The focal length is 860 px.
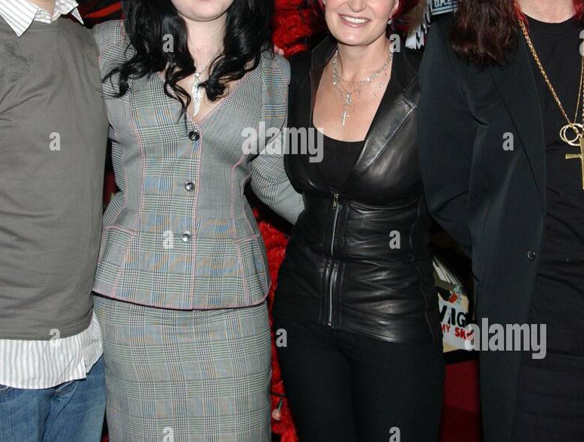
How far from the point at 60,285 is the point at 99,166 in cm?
32

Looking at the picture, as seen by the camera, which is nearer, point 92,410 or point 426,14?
point 92,410

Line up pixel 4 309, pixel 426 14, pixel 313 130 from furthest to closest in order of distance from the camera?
pixel 426 14
pixel 313 130
pixel 4 309

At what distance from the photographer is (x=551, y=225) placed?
78.7 inches

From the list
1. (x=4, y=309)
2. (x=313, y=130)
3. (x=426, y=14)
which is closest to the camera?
(x=4, y=309)

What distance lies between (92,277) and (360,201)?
743 millimetres

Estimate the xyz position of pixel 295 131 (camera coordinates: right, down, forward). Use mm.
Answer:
(11, -259, 2477)

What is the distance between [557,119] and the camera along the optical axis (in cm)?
202

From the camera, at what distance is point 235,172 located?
2372mm

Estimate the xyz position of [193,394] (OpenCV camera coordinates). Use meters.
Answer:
(-0.27, 0.47, 2.34)

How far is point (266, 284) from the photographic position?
2.46m

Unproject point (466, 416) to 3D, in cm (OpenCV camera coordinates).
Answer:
(85, 95, 428)

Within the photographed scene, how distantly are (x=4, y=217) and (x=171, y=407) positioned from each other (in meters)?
0.69

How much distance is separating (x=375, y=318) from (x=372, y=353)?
0.10m

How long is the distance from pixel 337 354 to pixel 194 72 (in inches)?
34.3

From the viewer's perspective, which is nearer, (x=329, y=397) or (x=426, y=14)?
(x=329, y=397)

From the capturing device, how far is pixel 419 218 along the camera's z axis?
2409 millimetres

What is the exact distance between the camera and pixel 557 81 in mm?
2048

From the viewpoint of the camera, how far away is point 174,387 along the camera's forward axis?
2.33 m

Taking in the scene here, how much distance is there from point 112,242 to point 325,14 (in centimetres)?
88

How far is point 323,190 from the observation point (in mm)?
2394

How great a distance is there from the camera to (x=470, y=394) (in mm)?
4312
